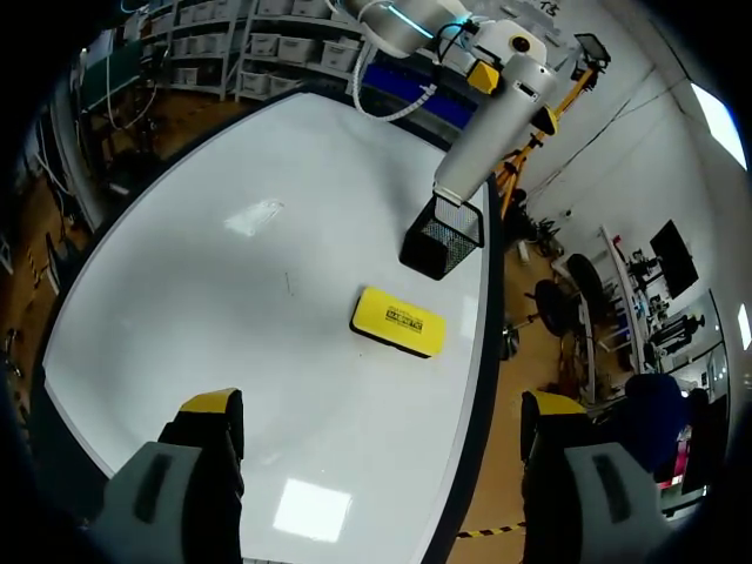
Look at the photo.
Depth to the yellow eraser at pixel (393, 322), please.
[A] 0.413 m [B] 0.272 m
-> B
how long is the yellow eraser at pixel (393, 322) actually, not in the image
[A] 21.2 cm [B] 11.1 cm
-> B
